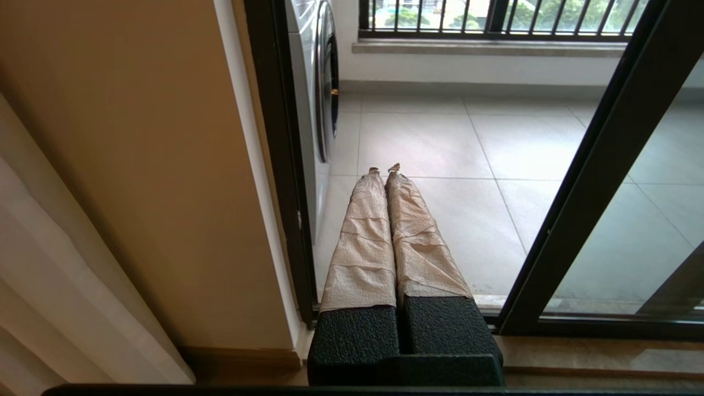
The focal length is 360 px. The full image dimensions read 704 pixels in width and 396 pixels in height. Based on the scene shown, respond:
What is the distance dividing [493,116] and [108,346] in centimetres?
191.9

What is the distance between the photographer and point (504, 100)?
2038 millimetres

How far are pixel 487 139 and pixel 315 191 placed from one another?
3.545 ft

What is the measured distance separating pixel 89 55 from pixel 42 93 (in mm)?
93

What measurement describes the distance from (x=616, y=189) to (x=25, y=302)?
3.057 ft

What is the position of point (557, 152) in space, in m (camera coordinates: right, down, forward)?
(0.978, -0.242, 1.693)

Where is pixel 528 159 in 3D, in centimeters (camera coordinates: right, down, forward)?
(81.8, -20.3, 165.5)

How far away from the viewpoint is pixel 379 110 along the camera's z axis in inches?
78.89

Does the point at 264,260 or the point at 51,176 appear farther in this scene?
the point at 264,260

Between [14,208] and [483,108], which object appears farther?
[483,108]

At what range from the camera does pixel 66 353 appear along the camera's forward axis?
0.522m

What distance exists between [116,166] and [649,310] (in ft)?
4.221

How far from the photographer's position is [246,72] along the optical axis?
48.8 centimetres

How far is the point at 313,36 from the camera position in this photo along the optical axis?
88.6 centimetres

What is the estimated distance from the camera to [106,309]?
1.812ft

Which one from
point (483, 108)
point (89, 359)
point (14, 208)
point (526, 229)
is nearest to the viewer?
point (14, 208)

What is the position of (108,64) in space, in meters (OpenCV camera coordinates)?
(-0.281, -0.159, 0.406)

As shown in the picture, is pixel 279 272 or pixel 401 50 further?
pixel 401 50

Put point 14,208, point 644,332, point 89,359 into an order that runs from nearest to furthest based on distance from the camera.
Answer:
point 14,208, point 89,359, point 644,332

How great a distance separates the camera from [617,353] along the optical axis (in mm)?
925

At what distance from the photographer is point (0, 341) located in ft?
1.498

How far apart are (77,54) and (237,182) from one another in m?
0.232

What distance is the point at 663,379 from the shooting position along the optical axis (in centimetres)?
88.0
